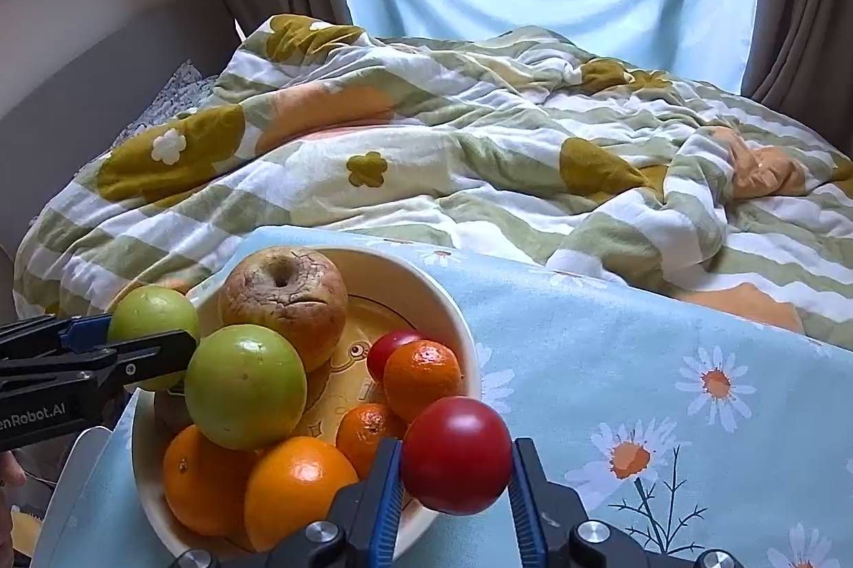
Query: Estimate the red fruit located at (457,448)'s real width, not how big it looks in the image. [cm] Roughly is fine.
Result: 3 centimeters.
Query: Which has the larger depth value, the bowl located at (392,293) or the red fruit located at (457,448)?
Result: The bowl.
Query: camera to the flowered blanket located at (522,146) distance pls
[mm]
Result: 591 millimeters.
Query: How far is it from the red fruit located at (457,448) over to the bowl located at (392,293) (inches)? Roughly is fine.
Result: 6 inches.
